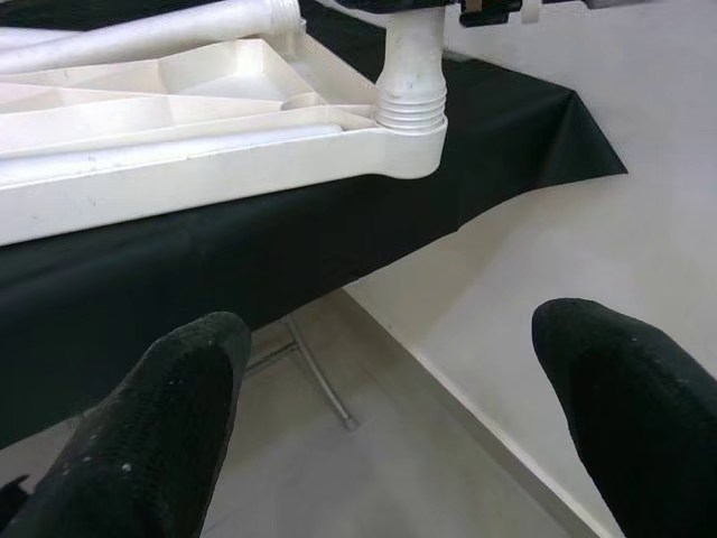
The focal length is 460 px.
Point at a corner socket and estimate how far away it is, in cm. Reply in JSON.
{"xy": [410, 103], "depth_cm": 31.3}
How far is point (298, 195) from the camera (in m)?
0.323
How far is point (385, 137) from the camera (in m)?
0.325
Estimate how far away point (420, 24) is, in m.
0.284
